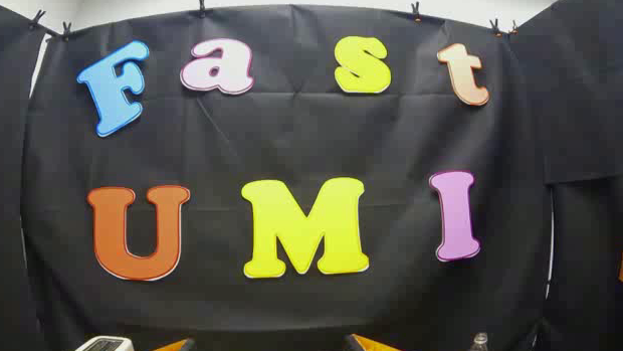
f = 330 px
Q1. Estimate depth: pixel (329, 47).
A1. 931 mm.

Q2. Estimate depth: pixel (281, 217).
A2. 795 mm.

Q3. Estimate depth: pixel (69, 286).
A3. 651 mm.

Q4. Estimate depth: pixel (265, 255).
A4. 765 mm.

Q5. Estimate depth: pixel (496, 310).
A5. 810 mm.

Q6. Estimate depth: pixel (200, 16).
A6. 911 mm.

